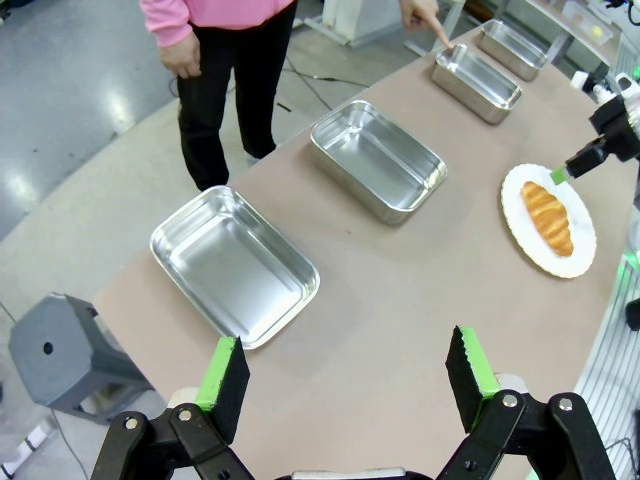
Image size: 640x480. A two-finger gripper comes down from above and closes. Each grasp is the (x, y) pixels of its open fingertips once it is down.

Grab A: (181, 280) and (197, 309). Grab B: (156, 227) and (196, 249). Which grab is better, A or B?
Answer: B

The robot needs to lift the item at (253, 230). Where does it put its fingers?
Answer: [[173, 303], [204, 286]]

